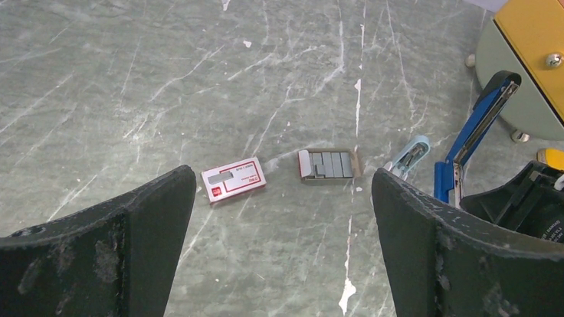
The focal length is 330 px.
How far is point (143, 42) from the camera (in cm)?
43.7
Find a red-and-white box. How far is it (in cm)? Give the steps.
Position in the image: (232, 179)
Edge pixels: (205, 188), (261, 169)
Span in the image = √((261 - 205)² + (188 - 169)²) = 59 px
Real span ≈ 6.8 cm
Distance from the camera = focal length · real span / span in the image = 330 · 6.8 / 59 = 38.0 cm
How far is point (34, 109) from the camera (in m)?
0.367
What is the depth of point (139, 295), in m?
0.097
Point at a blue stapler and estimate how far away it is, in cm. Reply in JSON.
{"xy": [503, 85], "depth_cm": 41.9}
